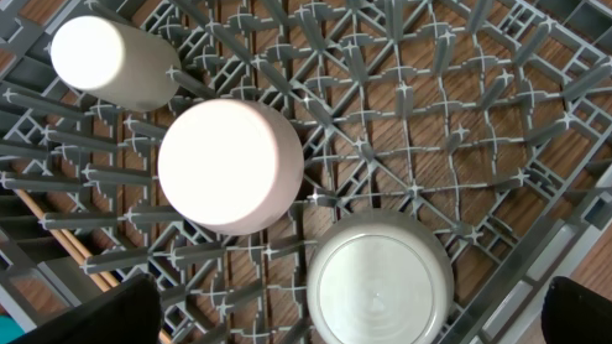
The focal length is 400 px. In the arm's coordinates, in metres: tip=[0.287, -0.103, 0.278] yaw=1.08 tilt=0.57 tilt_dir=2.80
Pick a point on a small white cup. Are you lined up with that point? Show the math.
Small white cup: at (113, 60)
Going straight down, the gripper lands at: (377, 236)
Gap right in the picture ~ -0.199 m
Gap up in the picture ~ 0.131 m
Picture right, in the arm's axes = (cos(yaw), sin(yaw)) = (cos(1.08), sin(1.08)) = (0.471, 0.882)
Picture up, in the arm's axes = (-sin(yaw), cos(yaw)) = (-0.882, 0.471)
Move = gap right * picture right + gap up * picture up = -0.199 * (0.471, 0.882) + 0.131 * (-0.882, 0.471) = (-0.209, -0.114) m
New position = tip + move = (0.287, -0.103) + (-0.209, -0.114) = (0.078, -0.217) m
Distance to move = sqrt((-0.209)**2 + (-0.114)**2) = 0.238 m
Lined up (within 0.02 m)? 0.238 >= 0.02, so no
